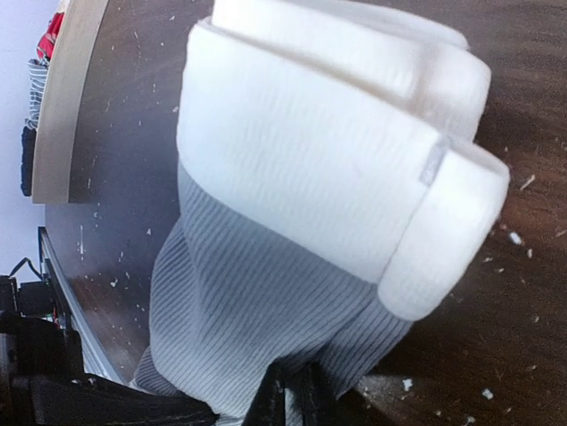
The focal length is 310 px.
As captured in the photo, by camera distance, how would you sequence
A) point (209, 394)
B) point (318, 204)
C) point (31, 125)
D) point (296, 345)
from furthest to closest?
point (31, 125)
point (209, 394)
point (296, 345)
point (318, 204)

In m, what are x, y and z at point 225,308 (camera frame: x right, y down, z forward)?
(-0.017, 0.029, 0.088)

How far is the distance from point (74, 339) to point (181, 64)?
0.541 ft

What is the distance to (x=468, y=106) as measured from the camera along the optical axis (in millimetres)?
59

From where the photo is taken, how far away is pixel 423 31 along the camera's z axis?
66 millimetres

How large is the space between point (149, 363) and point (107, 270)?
10.8 cm

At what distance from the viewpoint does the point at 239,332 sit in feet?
0.291

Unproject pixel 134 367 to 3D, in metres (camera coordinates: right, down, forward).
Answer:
(-0.116, 0.120, 0.199)

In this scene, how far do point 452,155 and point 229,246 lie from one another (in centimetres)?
5.9

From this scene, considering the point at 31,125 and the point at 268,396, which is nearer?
the point at 268,396

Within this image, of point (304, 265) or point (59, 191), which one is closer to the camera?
point (304, 265)

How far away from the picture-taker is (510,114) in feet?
0.189

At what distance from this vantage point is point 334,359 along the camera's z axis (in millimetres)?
81

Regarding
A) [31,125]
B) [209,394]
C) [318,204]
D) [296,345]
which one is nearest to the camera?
[318,204]

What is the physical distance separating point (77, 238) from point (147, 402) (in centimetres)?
25.3

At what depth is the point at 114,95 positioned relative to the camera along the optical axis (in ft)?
0.695

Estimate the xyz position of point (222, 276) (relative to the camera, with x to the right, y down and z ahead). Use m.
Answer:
(-0.018, 0.018, 0.085)

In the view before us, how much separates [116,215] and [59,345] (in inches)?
4.03

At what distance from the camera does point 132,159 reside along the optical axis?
0.182 m

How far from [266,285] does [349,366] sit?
34 mm

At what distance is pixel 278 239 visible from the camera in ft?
0.251

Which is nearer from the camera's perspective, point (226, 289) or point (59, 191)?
point (226, 289)

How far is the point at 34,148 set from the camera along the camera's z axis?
0.919 ft
